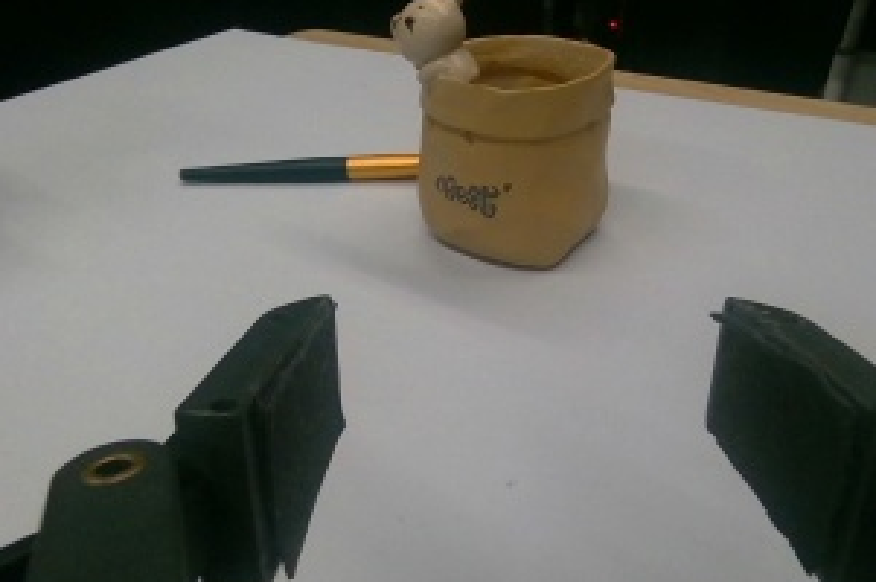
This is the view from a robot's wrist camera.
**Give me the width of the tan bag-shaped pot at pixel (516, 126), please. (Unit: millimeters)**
~73 mm

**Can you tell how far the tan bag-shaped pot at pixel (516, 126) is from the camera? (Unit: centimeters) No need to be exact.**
~23 cm

